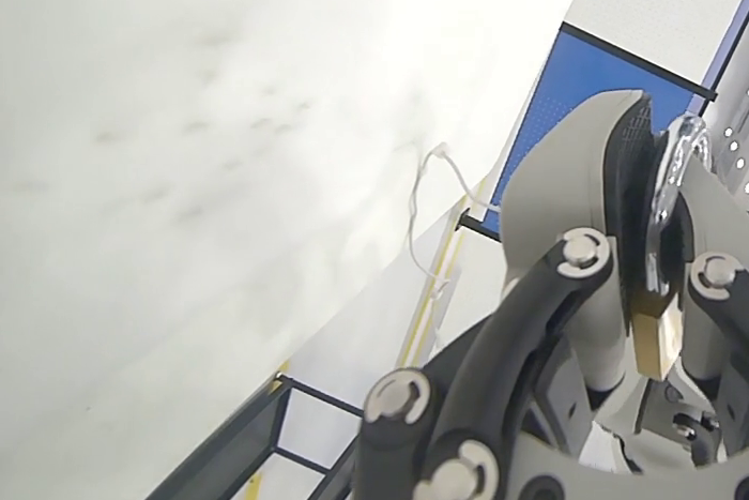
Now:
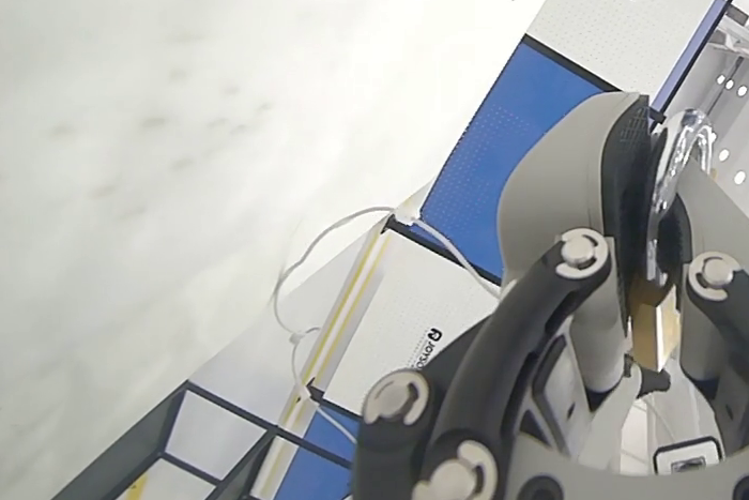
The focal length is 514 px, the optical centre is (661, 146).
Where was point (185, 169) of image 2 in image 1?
[235, 171]
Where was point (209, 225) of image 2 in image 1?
[268, 224]
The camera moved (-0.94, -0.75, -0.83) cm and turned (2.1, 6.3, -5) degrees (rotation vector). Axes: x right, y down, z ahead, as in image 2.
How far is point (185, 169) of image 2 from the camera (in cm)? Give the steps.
Match in image 1: (235, 171)
Lens distortion: too large to triangulate
Depth ~ 17.8 cm
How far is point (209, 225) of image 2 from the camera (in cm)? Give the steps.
Match in image 1: (268, 224)
Lens distortion: too large to triangulate
Depth ~ 21.4 cm
